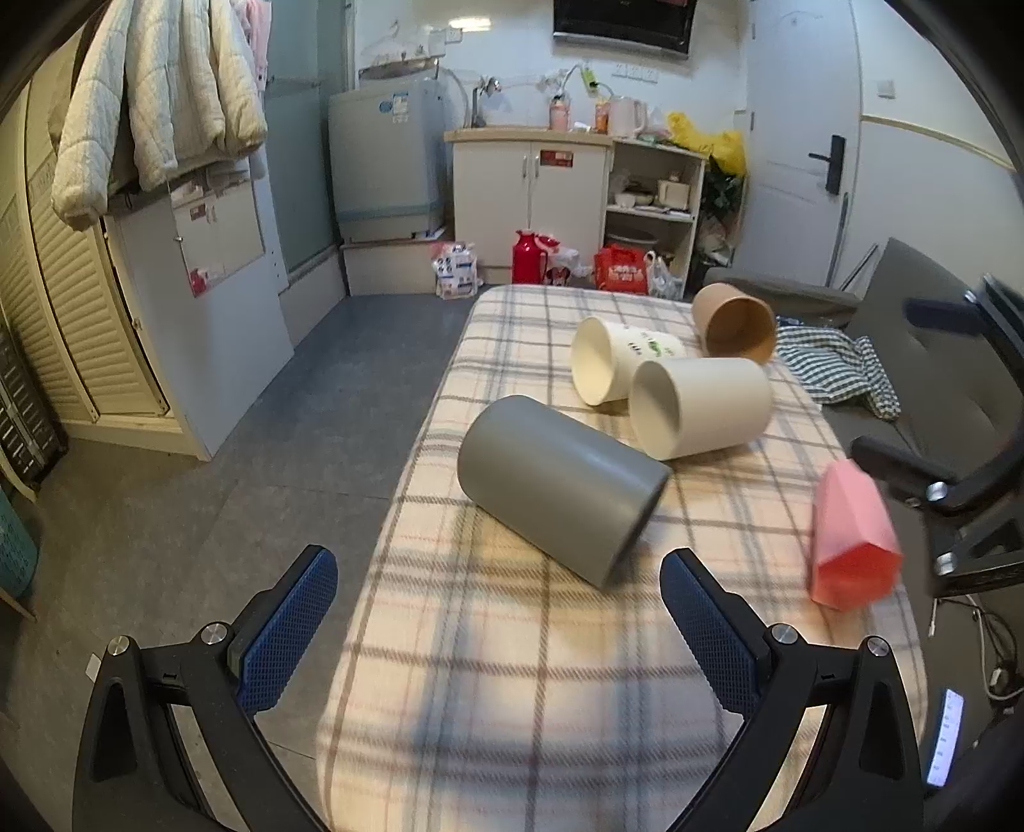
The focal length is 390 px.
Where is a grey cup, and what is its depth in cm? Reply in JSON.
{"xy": [560, 490], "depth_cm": 18.0}
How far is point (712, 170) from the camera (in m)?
1.42
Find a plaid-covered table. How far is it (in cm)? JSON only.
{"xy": [512, 672], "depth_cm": 16.7}
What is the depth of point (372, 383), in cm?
127.0
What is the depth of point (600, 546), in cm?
16.8
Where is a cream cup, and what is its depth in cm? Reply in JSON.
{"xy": [701, 407], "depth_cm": 23.2}
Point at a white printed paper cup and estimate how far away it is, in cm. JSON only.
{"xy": [618, 365], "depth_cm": 27.9}
